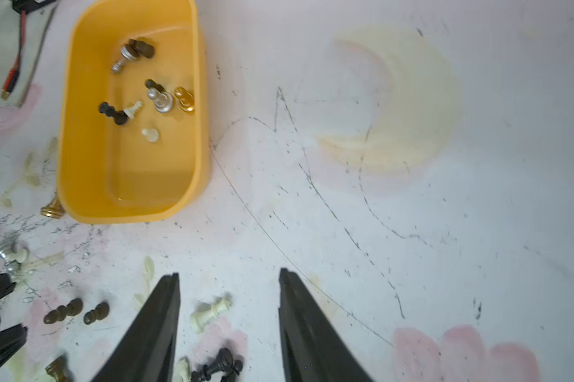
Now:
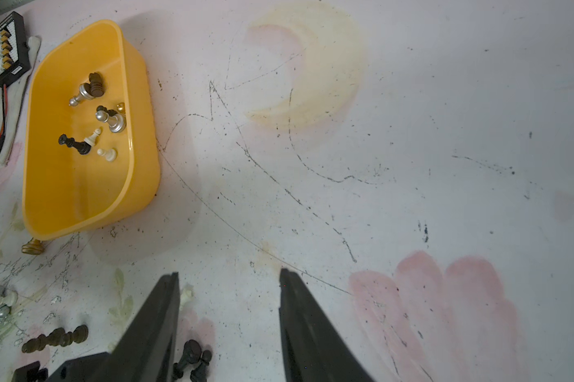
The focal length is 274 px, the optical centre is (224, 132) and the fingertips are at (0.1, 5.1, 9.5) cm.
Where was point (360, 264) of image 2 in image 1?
[408, 321]
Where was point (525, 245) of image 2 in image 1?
[572, 349]
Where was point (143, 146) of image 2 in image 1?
[205, 147]
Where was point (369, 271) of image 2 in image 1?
[415, 330]
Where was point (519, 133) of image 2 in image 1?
out of view
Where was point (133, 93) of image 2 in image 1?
[203, 85]
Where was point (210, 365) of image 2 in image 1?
[240, 375]
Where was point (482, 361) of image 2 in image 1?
out of view
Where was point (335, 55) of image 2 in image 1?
[426, 104]
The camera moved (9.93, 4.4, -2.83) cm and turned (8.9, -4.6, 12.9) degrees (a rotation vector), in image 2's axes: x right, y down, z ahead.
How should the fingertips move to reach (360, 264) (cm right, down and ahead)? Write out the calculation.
Same point in image 1: (408, 321)
Lens distortion: small
With the camera's turn undone = (408, 321) rotated by (-8.9, 4.6, -12.9) degrees = (520, 348)
Shift in x = 520 − 360 = 160 px
Pixels from centre = 520 − 224 = 296 px
Depth = (focal length × move right − pixels from centre × move ahead) ÷ shift = (274 × 9.93 − 296 × (-2.83)) ÷ 160 = (2720.82 − (-837.68)) ÷ 160 = 3558.5 ÷ 160 = 22.2 cm
Right of the camera ≈ 11.1 cm
Down from the camera ≈ 10.0 cm
Offset = (right, down, depth) − fingertips = (11.1, 10.0, 22.2) − (0.1, 5.1, 9.5) = (11.0, 4.9, 12.7) cm
If I closed now, would that point be between the fingertips? no
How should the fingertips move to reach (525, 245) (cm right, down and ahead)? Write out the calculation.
Same point in image 1: (572, 349)
Lens distortion: small
With the camera's turn undone = (572, 349) rotated by (-8.9, 4.6, -12.9) degrees = (753, 349)
Shift in x = 753 − 525 = 228 px
Pixels from centre = 753 − 224 = 529 px
Depth = (focal length × move right − pixels from centre × move ahead) ÷ shift = (274 × 9.93 − 529 × (-2.83)) ÷ 228 = (2720.82 − (-1497.07)) ÷ 228 = 4217.89 ÷ 228 = 18.5 cm
Right of the camera ≈ 20.4 cm
Down from the camera ≈ 7.2 cm
Offset = (right, down, depth) − fingertips = (20.4, 7.2, 18.5) − (0.1, 5.1, 9.5) = (20.3, 2.1, 9.0) cm
If I closed now, would that point be between the fingertips? no
